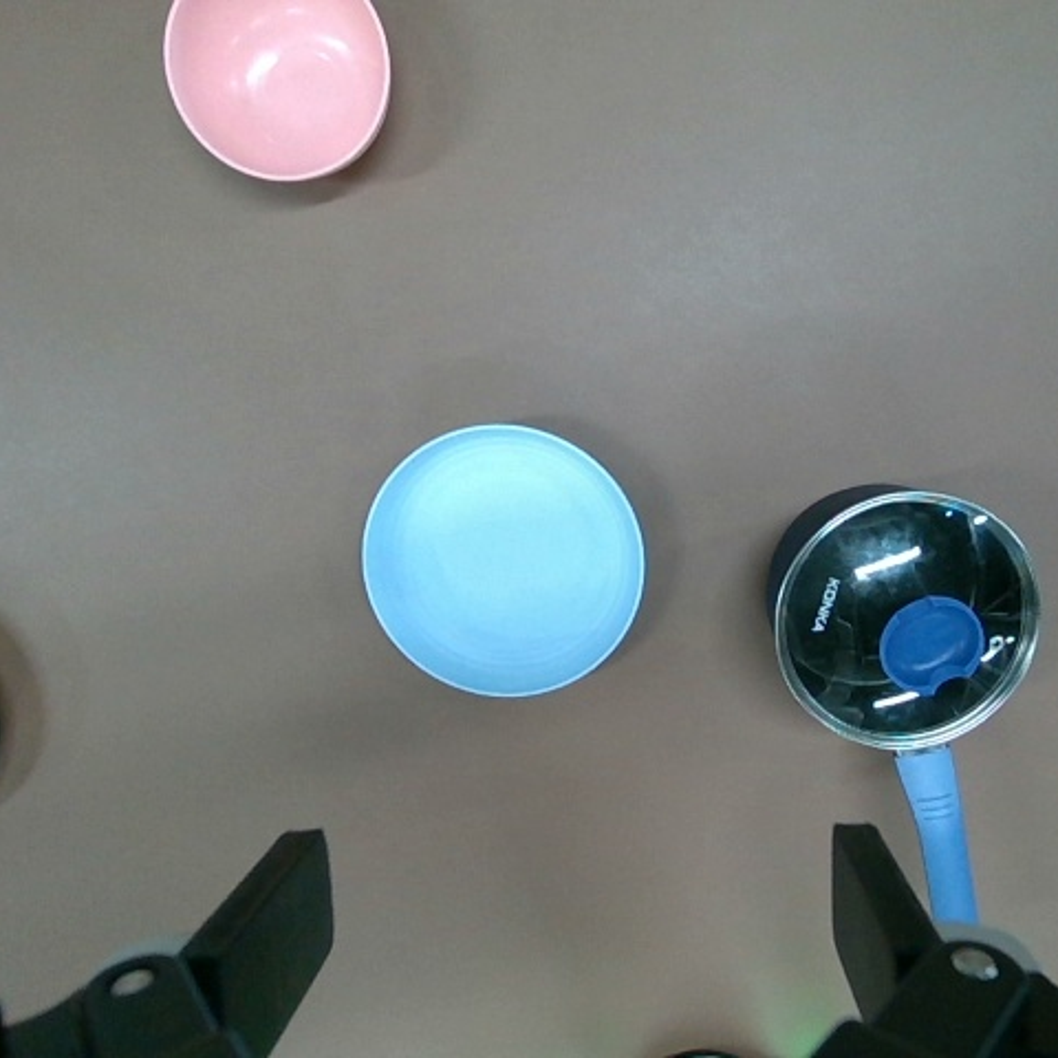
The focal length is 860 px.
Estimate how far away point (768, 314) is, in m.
0.59
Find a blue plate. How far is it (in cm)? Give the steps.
Pixel: (503, 560)
Opposite edges: (362, 562), (644, 562)
Size in the image = 644 − 362 = 282 px
Actual size ≈ 19.8 cm
Distance from the camera = focal length × actual size ÷ size in the image = 860 × 19.8 ÷ 282 = 60.4 cm
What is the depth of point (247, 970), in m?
0.12
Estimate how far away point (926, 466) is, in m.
0.61
